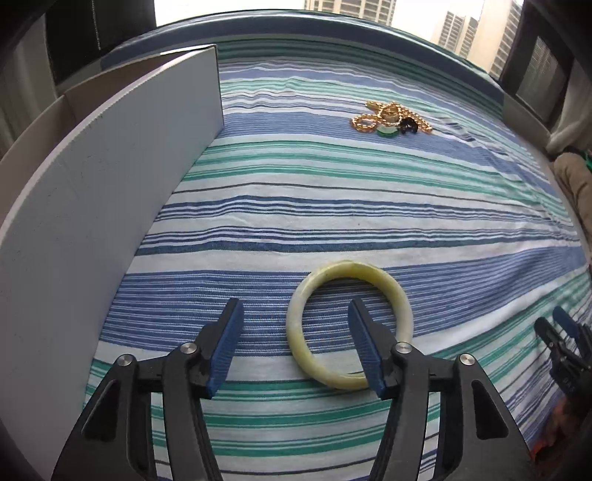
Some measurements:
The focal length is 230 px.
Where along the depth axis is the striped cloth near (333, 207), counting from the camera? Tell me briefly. 17.1 centimeters or so.
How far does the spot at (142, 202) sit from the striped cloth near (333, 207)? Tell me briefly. Straight line: 14.3 centimeters.
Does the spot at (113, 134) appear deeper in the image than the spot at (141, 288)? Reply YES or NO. NO
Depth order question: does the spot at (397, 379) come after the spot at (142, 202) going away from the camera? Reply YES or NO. NO
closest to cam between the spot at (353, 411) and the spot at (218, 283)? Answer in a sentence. That would be the spot at (353, 411).
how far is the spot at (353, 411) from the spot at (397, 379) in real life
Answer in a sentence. It's about 6.0 centimeters.
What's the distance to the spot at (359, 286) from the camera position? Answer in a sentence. It's about 14.0 centimeters away.
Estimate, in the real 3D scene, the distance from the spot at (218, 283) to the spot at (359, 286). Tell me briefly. About 8.9 centimeters apart.
